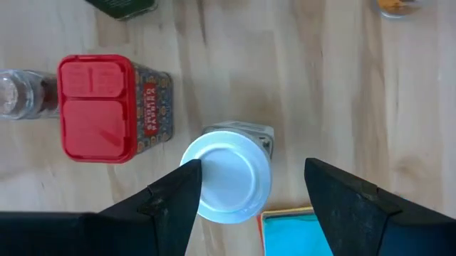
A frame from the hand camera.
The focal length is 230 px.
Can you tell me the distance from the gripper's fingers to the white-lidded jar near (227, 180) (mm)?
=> 12 mm
